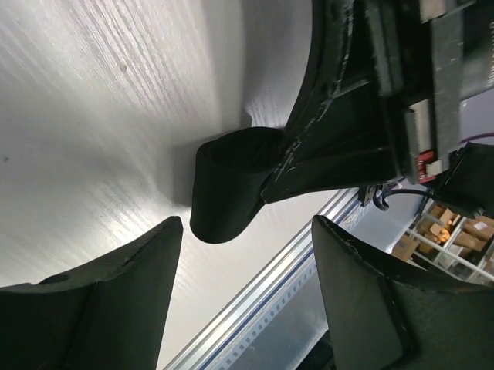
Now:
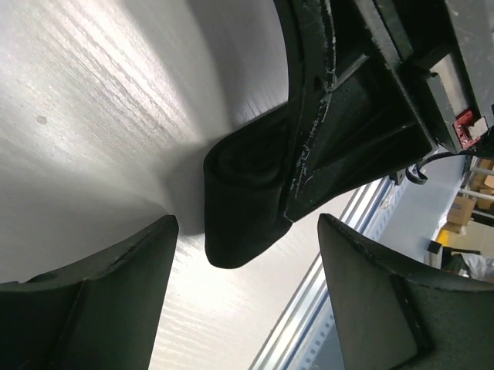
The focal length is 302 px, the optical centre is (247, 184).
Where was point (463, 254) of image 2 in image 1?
hidden
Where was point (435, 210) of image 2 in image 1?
[384, 240]
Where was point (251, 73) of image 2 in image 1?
[270, 77]
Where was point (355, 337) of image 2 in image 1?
on the gripper
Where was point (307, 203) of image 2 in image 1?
moved
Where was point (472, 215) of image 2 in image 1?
[412, 255]
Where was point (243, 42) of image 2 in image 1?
[271, 49]
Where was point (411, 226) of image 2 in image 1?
hidden
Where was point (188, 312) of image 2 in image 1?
hidden
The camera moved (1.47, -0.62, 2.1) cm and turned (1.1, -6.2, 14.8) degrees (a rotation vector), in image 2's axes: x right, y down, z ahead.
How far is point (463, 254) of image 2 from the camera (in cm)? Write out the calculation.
Same point in image 1: hidden, so can't triangulate
Estimated depth ≈ 215.5 cm
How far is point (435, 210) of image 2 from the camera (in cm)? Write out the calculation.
Same point in image 1: (384, 240)
Lens distortion: small
Without the rotation = (384, 240) rotated by (-1.1, 6.2, -14.8) degrees = (437, 206)
Parallax in y = 206 − 210 = -4 px, too small to triangulate
Estimated depth ≈ 66.5 cm
